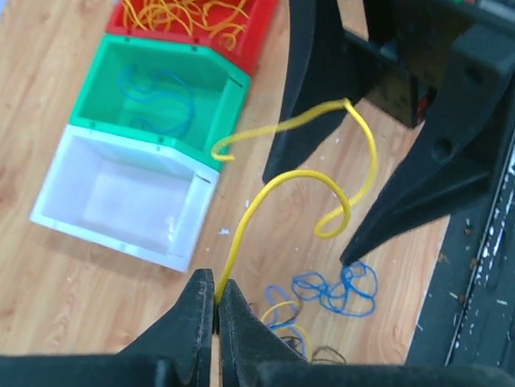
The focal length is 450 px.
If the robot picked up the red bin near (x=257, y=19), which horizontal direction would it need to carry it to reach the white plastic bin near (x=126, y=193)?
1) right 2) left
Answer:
2) left
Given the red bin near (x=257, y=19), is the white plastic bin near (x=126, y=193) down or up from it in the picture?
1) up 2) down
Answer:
2) down
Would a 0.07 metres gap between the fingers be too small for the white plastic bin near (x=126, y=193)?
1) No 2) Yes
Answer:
2) Yes
